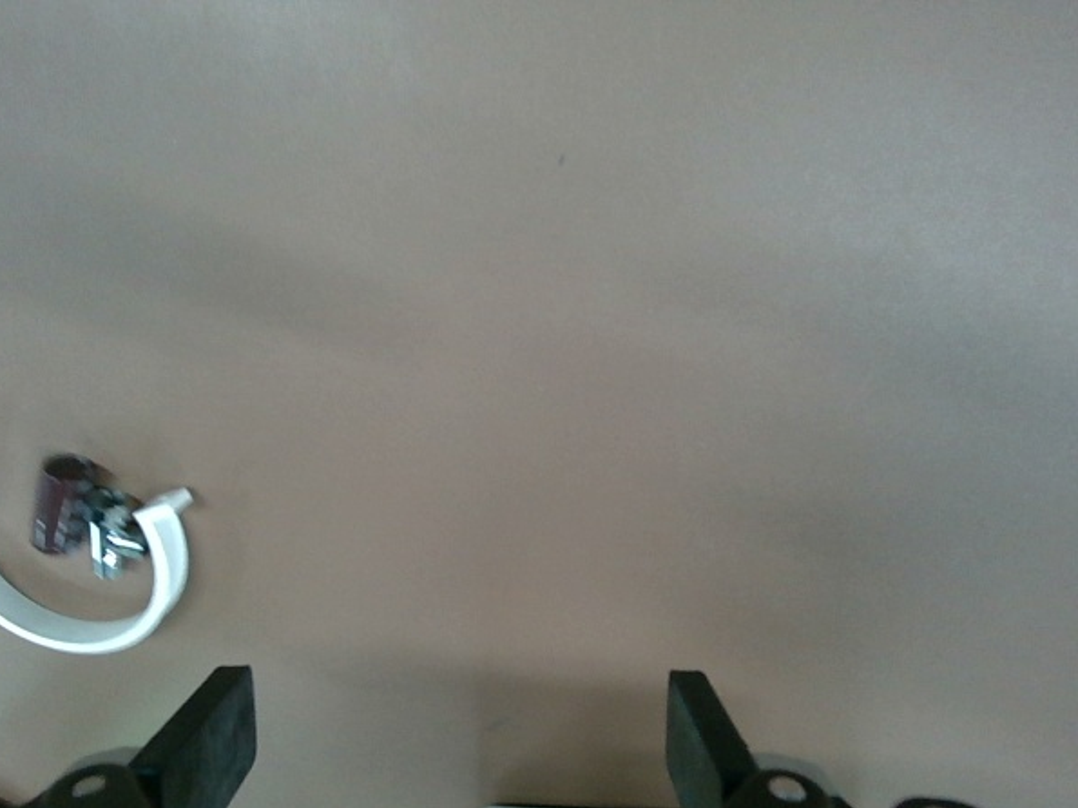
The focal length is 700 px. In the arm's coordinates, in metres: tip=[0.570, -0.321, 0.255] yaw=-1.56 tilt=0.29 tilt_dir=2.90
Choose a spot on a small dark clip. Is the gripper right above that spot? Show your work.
Small dark clip: pixel (66, 506)
Where the gripper would land: (517, 387)
Offset right in the image ≈ -0.285 m
Offset up in the image ≈ -0.072 m
Image right, in the arm's axes = (cos(yaw), sin(yaw)) = (cos(-1.56), sin(-1.56)) = (0.011, -1.000)
Image up, in the arm's axes = (-sin(yaw), cos(yaw)) = (1.000, 0.011)
Move = offset right · image right + offset up · image up = -0.285 · (0.011, -1.000) + (-0.072) · (1.000, 0.011) = (-0.075, 0.284) m
Goal = tip + move = (0.570, -0.321) + (-0.075, 0.284) = (0.495, -0.037) m
Length of the move = √((-0.075)² + 0.284²) = 0.294 m
Lined up (within 0.02 m)? 0.294 ≥ 0.02, so no
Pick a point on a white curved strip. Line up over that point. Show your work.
White curved strip: pixel (86, 636)
Where the gripper would land: (517, 387)
Offset right in the image ≈ -0.307 m
Offset up in the image ≈ -0.181 m
Image right, in the arm's axes = (cos(yaw), sin(yaw)) = (cos(-1.56), sin(-1.56)) = (0.011, -1.000)
Image up, in the arm's axes = (-sin(yaw), cos(yaw)) = (1.000, 0.011)
Move = offset right · image right + offset up · image up = -0.307 · (0.011, -1.000) + (-0.181) · (1.000, 0.011) = (-0.184, 0.305) m
Goal = tip + move = (0.570, -0.321) + (-0.184, 0.305) = (0.386, -0.016) m
Length of the move = √((-0.184)² + 0.305²) = 0.356 m
Lined up already (within 0.02 m)? 0.356 ≥ 0.02, so no
